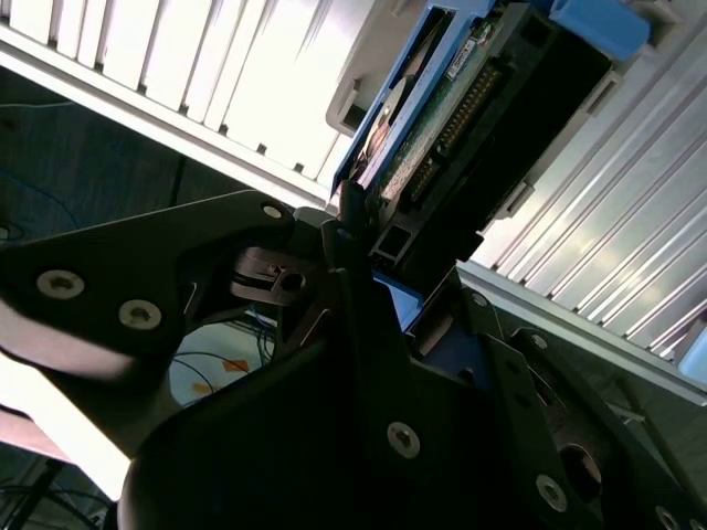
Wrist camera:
- Under 100 mm from the camera, the spot at pixel 54,358? Answer yes or no.
- yes
- At what distance from the camera does the spot at pixel 191,182 appear? No need to be exact. Tell me briefly.
- 1302 mm or so.
- Judging from the image, how far is the spot at pixel 54,358 from the spot at pixel 676,353? No need to be exact. Answer in a sentence.
- I'd say 640 mm.
